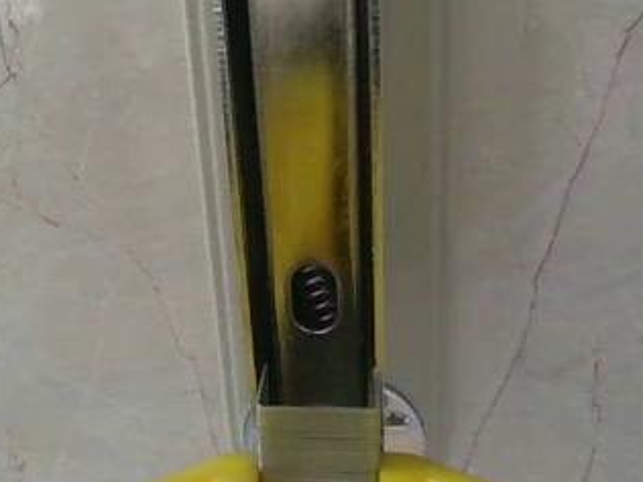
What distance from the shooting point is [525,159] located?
0.11 meters

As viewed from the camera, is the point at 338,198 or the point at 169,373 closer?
the point at 338,198

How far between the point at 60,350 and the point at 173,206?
0.04 m

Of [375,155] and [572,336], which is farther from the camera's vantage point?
[572,336]

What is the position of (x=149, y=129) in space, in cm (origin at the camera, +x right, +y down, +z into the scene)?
(-2.5, -1.6, 11.4)

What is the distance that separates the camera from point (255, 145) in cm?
8.2

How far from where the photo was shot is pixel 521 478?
5.58 inches

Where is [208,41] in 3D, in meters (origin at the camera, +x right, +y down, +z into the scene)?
(-0.015, -0.027, 0.106)

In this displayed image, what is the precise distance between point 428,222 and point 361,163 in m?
0.04

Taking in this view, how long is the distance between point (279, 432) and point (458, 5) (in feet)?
0.19

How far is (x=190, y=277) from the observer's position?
0.415ft

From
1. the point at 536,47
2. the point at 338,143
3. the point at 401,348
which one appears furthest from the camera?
the point at 401,348

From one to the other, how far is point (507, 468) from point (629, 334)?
0.03 m

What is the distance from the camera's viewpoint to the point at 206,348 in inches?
5.26

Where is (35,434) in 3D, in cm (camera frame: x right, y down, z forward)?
(-5.3, 3.5, 14.8)

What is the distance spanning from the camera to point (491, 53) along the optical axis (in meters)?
0.10

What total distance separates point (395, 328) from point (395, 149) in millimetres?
29

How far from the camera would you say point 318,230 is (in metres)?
0.09

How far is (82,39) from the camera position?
0.354ft

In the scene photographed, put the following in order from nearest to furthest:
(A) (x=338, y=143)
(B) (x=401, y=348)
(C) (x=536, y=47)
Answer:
1. (A) (x=338, y=143)
2. (C) (x=536, y=47)
3. (B) (x=401, y=348)

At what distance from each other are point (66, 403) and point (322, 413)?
0.08 m

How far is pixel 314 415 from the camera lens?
3.22 inches

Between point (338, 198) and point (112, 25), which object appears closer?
point (338, 198)
